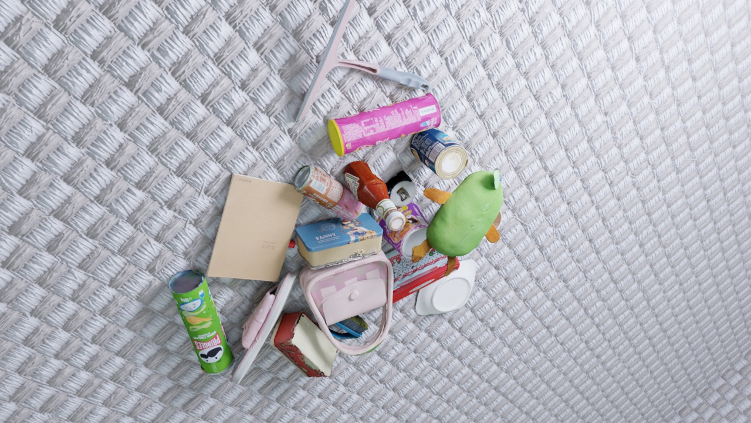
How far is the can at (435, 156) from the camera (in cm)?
108.5
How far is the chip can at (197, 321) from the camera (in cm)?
109.1
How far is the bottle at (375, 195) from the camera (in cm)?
101.7
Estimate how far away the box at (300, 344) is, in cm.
120.9
